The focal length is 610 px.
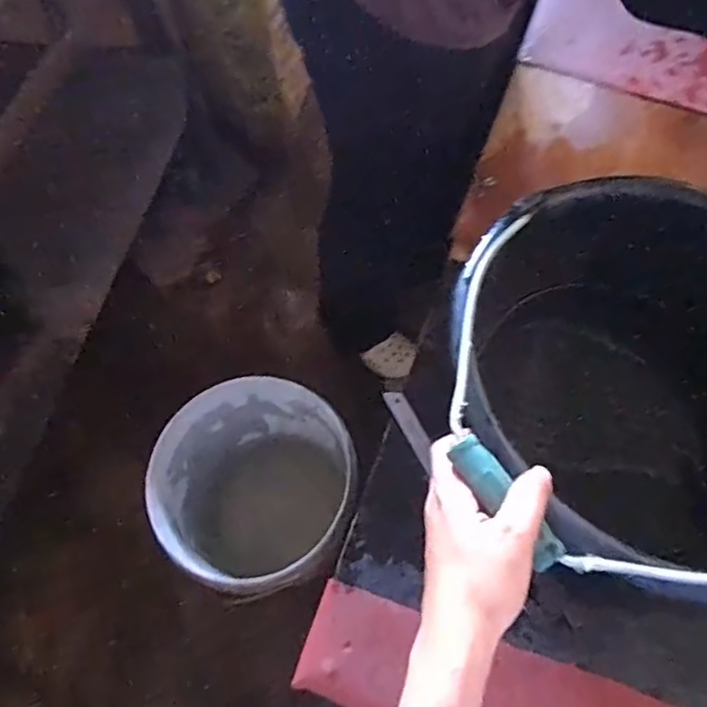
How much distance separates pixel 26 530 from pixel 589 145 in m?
1.034

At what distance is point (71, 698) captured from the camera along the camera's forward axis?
107.7cm

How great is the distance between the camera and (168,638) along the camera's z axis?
45.60 inches

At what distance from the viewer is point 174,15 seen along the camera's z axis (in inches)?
45.70

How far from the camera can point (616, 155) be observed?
2.393ft

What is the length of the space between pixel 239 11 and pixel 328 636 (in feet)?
3.877

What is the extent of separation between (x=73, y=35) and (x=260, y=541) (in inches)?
36.65

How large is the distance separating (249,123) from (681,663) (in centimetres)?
123.5

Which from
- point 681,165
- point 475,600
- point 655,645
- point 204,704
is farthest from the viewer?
point 204,704

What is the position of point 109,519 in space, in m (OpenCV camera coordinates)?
(-0.444, 0.302, 1.142)

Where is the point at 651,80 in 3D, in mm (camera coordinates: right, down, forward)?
(382, -349, 758)

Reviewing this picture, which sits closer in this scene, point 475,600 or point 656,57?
point 475,600

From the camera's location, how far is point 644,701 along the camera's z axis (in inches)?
20.08

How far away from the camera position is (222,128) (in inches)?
51.59

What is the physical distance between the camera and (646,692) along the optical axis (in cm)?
51.4

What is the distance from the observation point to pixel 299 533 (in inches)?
47.22

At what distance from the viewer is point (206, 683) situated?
1170 mm

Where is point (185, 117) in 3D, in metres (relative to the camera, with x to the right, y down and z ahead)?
(-0.343, -0.483, 1.242)

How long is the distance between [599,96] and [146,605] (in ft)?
3.661

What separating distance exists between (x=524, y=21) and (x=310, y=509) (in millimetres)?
914

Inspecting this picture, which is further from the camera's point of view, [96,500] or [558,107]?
[96,500]

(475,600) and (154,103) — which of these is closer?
(475,600)

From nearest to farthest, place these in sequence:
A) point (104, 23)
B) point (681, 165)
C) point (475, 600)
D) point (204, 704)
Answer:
point (475, 600) < point (681, 165) < point (104, 23) < point (204, 704)
